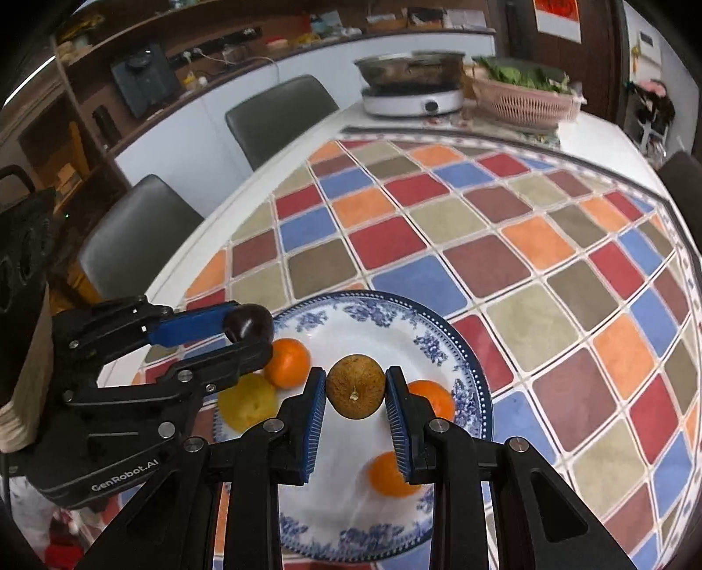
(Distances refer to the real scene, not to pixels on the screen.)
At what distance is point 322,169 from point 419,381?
39.0cm

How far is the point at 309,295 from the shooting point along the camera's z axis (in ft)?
0.877

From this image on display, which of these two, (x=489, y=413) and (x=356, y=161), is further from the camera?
(x=356, y=161)

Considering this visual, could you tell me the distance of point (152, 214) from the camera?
1.918ft

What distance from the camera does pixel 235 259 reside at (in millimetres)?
332

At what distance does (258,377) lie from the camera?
7.30 inches

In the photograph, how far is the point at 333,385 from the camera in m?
0.112

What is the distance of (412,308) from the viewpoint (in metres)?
0.215

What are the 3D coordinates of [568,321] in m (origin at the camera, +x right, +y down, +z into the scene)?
(0.188, 0.017, 0.184)

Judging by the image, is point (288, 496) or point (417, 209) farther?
point (417, 209)

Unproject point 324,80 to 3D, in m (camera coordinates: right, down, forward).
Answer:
(-0.170, -1.199, 1.096)

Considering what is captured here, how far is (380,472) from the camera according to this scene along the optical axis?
14.1cm

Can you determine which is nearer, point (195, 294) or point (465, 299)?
point (465, 299)

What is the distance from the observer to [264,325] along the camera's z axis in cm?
13.7

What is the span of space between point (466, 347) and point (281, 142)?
743 millimetres

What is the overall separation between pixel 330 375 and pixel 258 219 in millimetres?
334

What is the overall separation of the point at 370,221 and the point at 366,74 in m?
0.463

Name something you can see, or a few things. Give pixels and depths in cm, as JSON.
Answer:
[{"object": "brown round fruit", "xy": [355, 386], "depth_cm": 10.8}]
